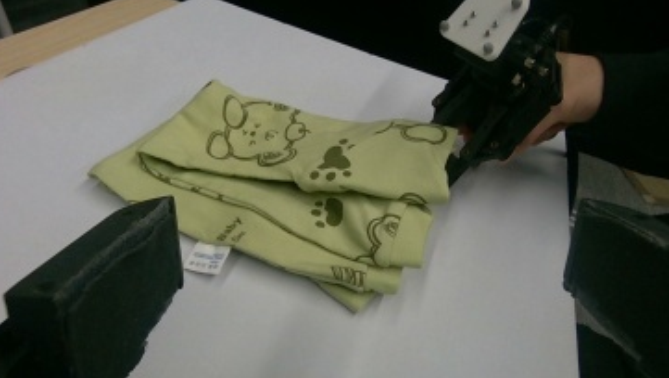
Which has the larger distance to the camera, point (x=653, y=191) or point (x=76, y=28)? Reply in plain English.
Point (x=653, y=191) is more distant.
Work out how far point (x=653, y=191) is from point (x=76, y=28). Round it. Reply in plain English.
Around 187 centimeters.
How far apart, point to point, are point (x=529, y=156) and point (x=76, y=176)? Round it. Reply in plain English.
40 centimeters
